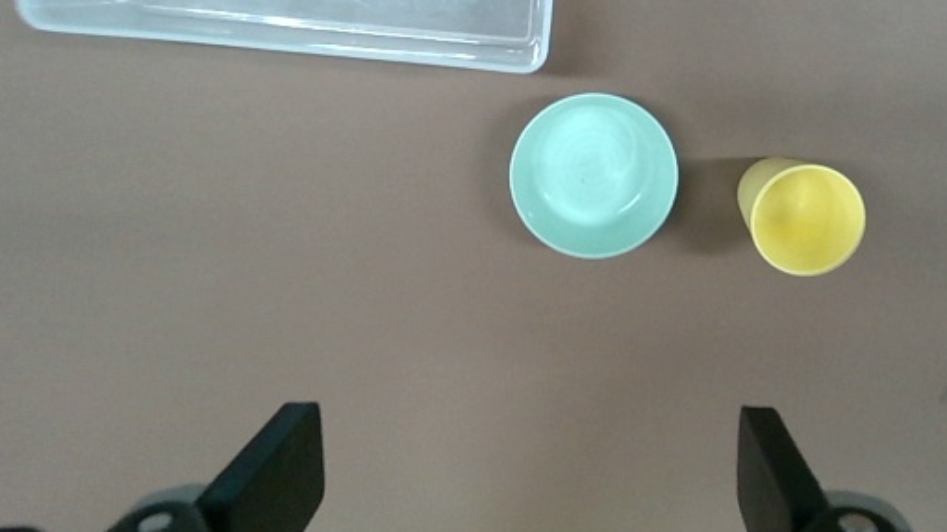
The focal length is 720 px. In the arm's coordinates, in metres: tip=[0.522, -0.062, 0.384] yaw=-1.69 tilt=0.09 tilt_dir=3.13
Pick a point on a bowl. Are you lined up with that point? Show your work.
Bowl: pixel (593, 175)
Spot straight below the gripper: (556, 168)
Gap right in the image ≈ 0.029 m
Gap up in the image ≈ -0.006 m
Image right, in the arm's axes = (cos(yaw), sin(yaw)) = (cos(-1.69), sin(-1.69)) = (-0.119, -0.993)
Image up, in the arm's axes = (-sin(yaw), cos(yaw)) = (0.993, -0.119)
Move = gap right * image right + gap up * image up = 0.029 * (-0.119, -0.993) + (-0.006) * (0.993, -0.119) = (-0.009, -0.028) m
New position = tip + move = (0.522, -0.062) + (-0.009, -0.028) = (0.513, -0.090) m
Length of the move = sqrt((-0.009)^2 + (-0.028)^2) = 0.029 m
Lined up (within 0.02 m)? 0.029 >= 0.02, so no
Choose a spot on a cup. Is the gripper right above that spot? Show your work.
Cup: pixel (805, 215)
Spot straight below the gripper: (556, 168)
Gap right in the image ≈ 0.187 m
Gap up in the image ≈ -0.038 m
Image right, in the arm's axes = (cos(yaw), sin(yaw)) = (cos(-1.69), sin(-1.69)) = (-0.119, -0.993)
Image up, in the arm's axes = (-sin(yaw), cos(yaw)) = (0.993, -0.119)
Move = gap right * image right + gap up * image up = 0.187 * (-0.119, -0.993) + (-0.038) * (0.993, -0.119) = (-0.060, -0.181) m
New position = tip + move = (0.522, -0.062) + (-0.060, -0.181) = (0.462, -0.243) m
Length of the move = sqrt((-0.060)^2 + (-0.181)^2) = 0.191 m
Lined up (within 0.02 m)? 0.191 >= 0.02, so no
